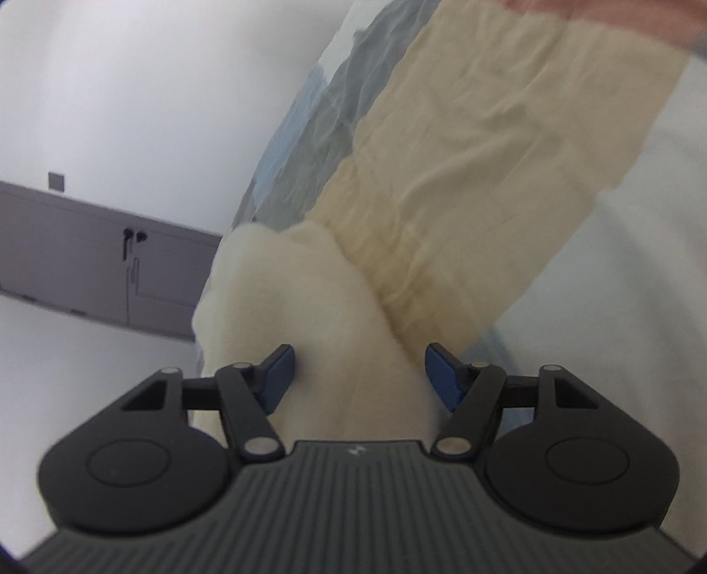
For this image, is the grey door near (96, 270) less than 100 inches away from the camera?
[1] No [2] Yes
Answer: 2
For this image, is the spot at (510, 307) less than 10 inches away from the camera?
[1] No [2] Yes
Answer: 2
For this image, is the spot at (141, 314) less than 31 inches away from the camera?
[1] Yes [2] No
Answer: 2
For this image, is the spot at (424, 17) less than 5.7 inches away from the camera?
[1] No [2] Yes
Answer: 1
For this image, is the spot at (371, 283) less than 5 inches away from the camera?
[1] Yes [2] No
Answer: 2
For this image, is the spot at (202, 132) less than 27 inches away from the camera?
[1] Yes [2] No
Answer: 2
camera-to-spot at (117, 349) minus camera-to-spot at (564, 148)?
[1] 230 inches [2] 112 inches [3] 27 inches [4] 55 inches
Answer: 4
